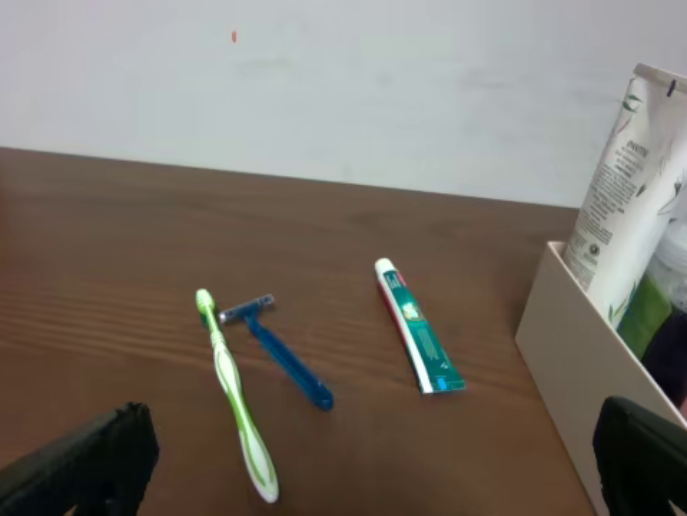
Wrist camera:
Roughly how long would you say the white leaf-printed tube is?
A) 255mm
B) 1031mm
C) 127mm
D) 513mm
C

ok so the toothpaste located at (438, 374) and the toothbrush, which one is further away from the camera in this shot
A) the toothpaste
B) the toothbrush
A

For this image, determine the depth of the bottle located at (686, 307).
A) 268mm
B) 139mm
A

